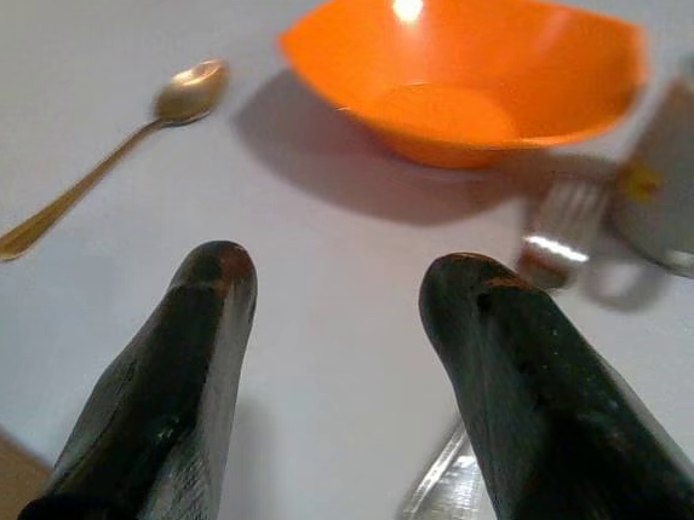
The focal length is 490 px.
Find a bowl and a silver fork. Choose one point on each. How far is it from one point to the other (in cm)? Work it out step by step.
Bowl: pixel (463, 63), depth ≈ 31.8 cm
Silver fork: pixel (560, 236), depth ≈ 22.9 cm
Offset in the image plane ≈ 11.3 cm
Depth offset = 31.8 − 22.9 = 8.9 cm
Straight-line distance = √(offset in the image plane² + depth offset²) = √(11.3² + 8.9²) = 14.4 cm
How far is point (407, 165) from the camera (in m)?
0.27
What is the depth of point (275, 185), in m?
0.26
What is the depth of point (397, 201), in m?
0.25
